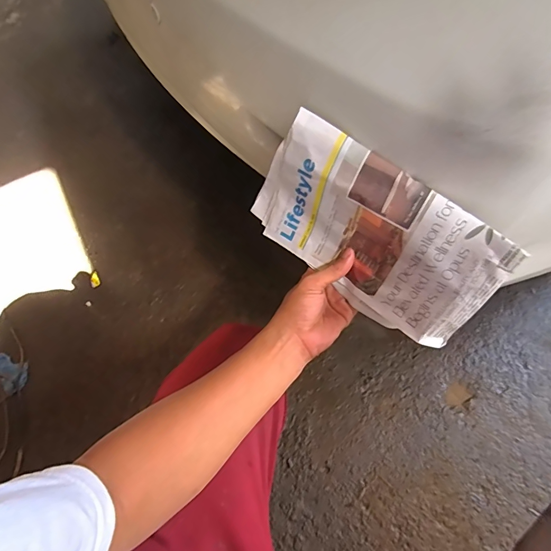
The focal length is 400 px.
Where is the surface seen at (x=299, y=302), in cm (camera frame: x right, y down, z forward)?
(2.7, 3.1, 45.6)

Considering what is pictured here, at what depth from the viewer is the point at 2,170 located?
1181 mm

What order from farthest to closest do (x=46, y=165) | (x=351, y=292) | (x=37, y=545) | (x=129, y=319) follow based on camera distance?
(x=46, y=165), (x=129, y=319), (x=351, y=292), (x=37, y=545)

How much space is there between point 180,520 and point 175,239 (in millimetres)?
748

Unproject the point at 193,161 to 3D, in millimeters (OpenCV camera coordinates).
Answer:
(-245, -339, 1193)

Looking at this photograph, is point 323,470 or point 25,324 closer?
point 323,470

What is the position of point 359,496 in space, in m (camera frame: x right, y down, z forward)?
(0.170, 0.444, 0.794)

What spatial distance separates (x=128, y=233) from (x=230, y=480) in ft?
2.557

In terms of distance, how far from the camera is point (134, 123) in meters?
1.286

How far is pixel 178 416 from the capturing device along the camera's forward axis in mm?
389

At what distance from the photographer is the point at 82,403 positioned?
0.890 metres

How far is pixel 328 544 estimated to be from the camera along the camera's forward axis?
75.5 cm

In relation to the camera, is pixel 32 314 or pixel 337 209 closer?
pixel 337 209

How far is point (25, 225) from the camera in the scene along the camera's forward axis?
1090 millimetres

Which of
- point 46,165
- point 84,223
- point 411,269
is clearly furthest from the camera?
point 46,165

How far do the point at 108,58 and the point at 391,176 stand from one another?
1.409 m

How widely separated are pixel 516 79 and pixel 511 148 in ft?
0.181

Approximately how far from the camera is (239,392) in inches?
16.49

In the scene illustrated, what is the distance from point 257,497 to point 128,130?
116.4 cm

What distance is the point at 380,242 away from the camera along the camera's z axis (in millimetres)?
444

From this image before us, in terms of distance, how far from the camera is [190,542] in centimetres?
44.7

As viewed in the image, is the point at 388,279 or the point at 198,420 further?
the point at 388,279

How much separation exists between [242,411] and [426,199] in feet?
0.950
